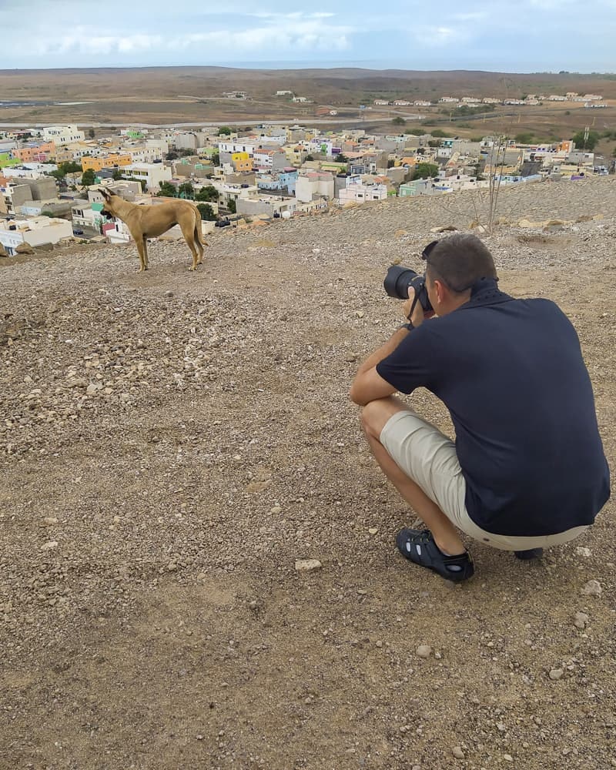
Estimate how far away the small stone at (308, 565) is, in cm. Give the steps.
Edge pixels: (294, 567), (321, 564)
Physical size ~ 10.1 cm
Apparent size = sqrt((321 - 294)**2 + (567 - 564)**2) = 27 px
Focal length ~ 600 px
Distance from the camera = focal length * physical size / apparent size = 600 * 10.1 / 27 = 224.4 cm
